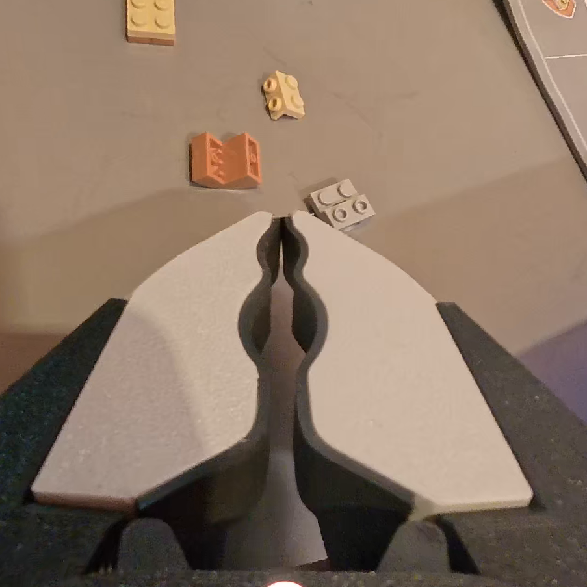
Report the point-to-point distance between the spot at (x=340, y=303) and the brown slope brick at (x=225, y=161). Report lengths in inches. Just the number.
3.6
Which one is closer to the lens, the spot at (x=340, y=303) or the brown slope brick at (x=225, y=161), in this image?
spot at (x=340, y=303)
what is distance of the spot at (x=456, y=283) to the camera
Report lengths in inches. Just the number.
7.2
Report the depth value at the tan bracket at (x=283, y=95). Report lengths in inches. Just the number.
7.0
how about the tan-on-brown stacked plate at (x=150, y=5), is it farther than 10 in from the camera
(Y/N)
N
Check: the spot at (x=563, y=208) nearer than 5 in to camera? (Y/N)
N
